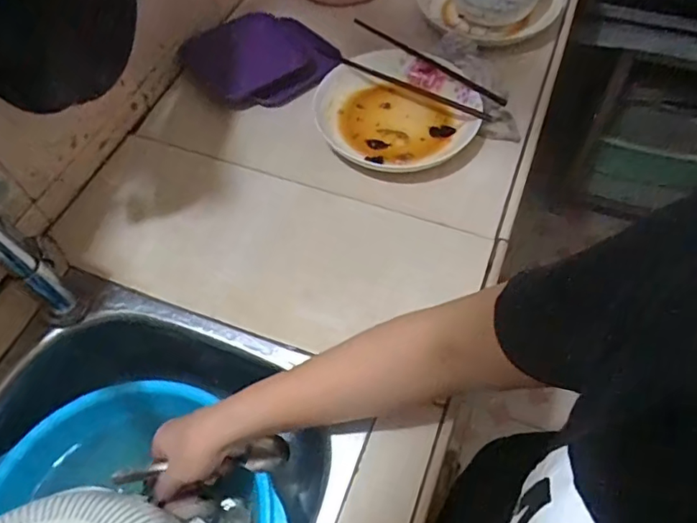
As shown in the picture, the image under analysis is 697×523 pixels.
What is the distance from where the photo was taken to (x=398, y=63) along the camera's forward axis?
27.57 inches

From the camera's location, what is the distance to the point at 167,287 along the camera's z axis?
1.882ft

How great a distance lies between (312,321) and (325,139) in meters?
0.227

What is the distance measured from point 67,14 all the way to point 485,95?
0.450 meters

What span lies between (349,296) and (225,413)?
0.172 metres

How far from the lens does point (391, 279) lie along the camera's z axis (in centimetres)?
57.2

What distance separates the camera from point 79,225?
0.623 meters

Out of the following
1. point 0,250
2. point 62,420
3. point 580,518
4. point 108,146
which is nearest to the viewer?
point 580,518

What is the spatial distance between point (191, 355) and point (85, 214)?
0.218 metres

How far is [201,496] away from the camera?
51.9 centimetres

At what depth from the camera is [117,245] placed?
0.607m

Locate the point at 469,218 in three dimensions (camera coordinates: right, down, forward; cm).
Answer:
(13.8, -4.9, 60.8)

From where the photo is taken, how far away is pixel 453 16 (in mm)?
765

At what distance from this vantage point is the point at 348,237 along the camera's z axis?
603 millimetres

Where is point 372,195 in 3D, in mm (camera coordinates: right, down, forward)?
(28, -77, 628)

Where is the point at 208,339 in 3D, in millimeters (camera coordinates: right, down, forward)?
(-143, 80, 555)

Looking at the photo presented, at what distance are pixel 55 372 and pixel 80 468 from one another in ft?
0.334

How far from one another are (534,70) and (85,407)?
28.21 inches

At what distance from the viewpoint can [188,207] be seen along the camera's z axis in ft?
2.047

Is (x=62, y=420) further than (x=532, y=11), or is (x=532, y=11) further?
(x=532, y=11)

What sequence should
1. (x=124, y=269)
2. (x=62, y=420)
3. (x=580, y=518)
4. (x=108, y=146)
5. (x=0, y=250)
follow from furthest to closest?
(x=108, y=146) → (x=124, y=269) → (x=62, y=420) → (x=0, y=250) → (x=580, y=518)

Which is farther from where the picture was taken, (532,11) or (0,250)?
(532,11)

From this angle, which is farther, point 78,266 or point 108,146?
point 108,146
